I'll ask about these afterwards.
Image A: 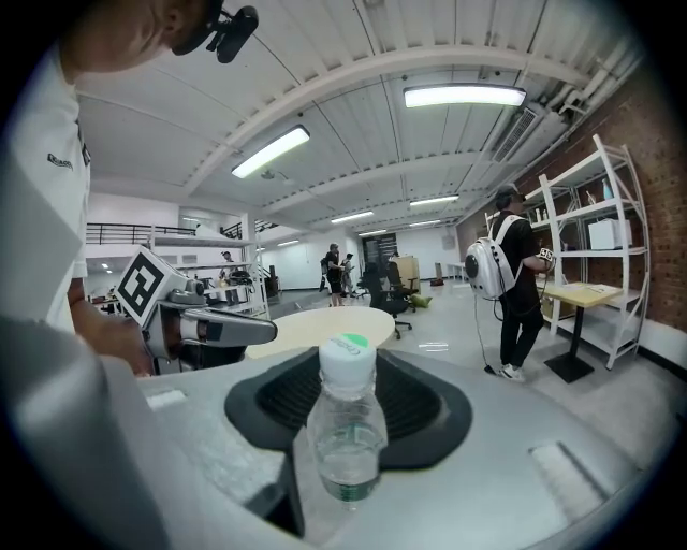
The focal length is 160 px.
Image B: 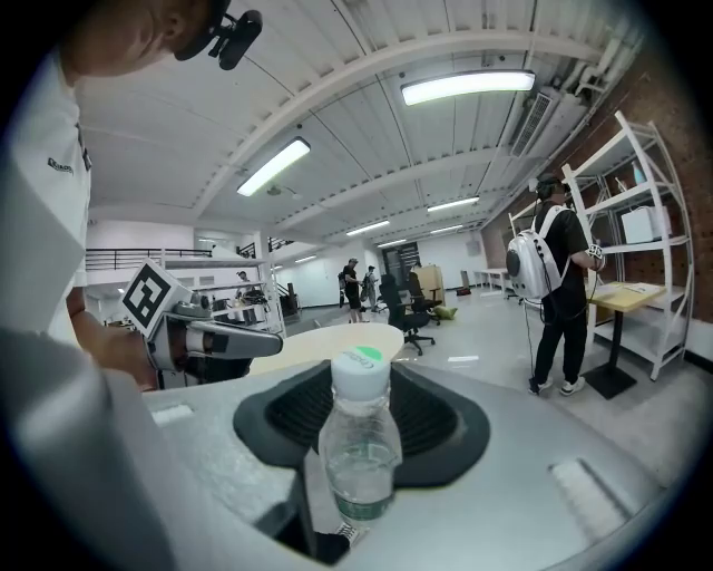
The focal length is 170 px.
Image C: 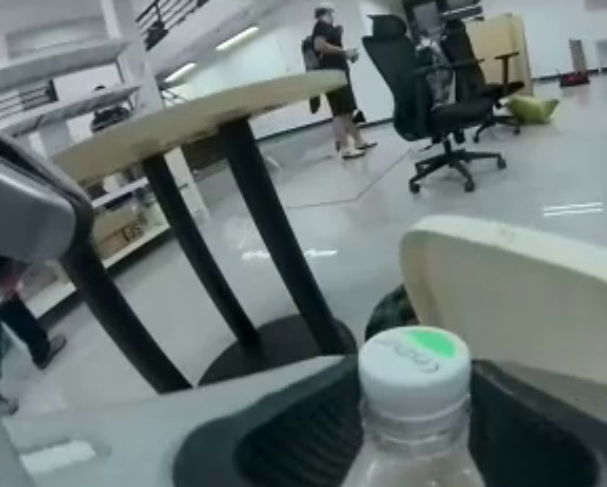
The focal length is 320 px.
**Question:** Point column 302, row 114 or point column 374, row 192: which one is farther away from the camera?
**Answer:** point column 302, row 114

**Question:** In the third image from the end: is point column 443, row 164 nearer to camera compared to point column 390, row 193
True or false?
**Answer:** true

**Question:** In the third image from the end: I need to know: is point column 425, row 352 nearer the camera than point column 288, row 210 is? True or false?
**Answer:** true

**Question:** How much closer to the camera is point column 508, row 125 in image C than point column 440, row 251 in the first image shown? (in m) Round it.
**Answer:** 2.6 metres

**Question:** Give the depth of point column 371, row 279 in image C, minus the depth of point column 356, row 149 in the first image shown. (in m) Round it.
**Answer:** -0.8 metres

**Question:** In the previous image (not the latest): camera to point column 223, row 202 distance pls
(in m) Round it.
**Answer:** 2.2 metres

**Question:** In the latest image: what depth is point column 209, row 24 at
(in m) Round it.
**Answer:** 5.0 metres

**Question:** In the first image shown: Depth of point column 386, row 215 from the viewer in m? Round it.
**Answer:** 4.8 metres

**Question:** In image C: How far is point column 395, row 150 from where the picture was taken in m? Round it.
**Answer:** 3.1 metres

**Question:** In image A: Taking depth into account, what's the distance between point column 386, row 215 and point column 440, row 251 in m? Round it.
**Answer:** 2.2 metres

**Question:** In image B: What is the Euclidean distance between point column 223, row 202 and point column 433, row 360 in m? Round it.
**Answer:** 4.0 metres

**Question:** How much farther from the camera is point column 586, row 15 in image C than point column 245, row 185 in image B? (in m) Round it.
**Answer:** 1.8 metres

